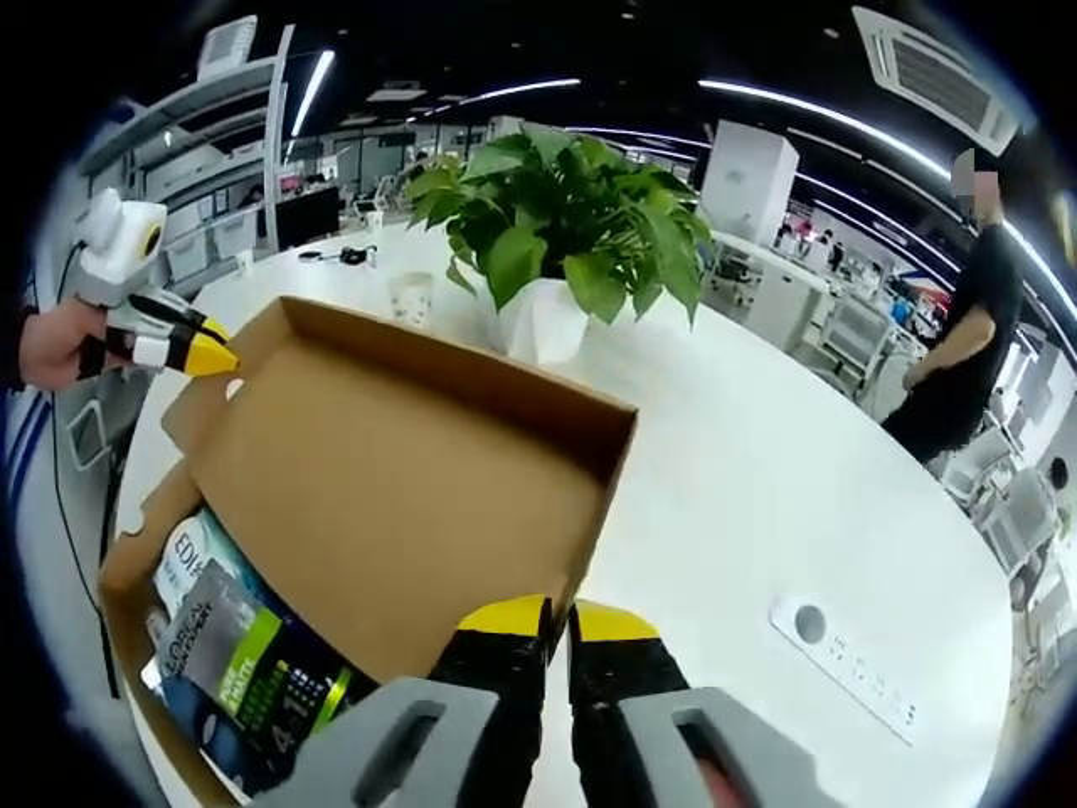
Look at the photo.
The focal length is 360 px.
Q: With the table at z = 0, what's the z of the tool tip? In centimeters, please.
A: 12.7 centimetres
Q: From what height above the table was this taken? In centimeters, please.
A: 25.2 centimetres
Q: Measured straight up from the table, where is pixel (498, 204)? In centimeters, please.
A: 20.8 centimetres
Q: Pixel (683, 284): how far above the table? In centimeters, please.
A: 15.7 centimetres
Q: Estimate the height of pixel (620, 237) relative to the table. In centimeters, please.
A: 18.7 centimetres
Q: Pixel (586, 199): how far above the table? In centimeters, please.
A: 22.4 centimetres
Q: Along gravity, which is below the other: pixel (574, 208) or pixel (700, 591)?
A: Pixel (700, 591)
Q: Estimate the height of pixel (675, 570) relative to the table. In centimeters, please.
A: 0.0 centimetres
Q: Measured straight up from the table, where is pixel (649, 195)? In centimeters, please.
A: 24.3 centimetres
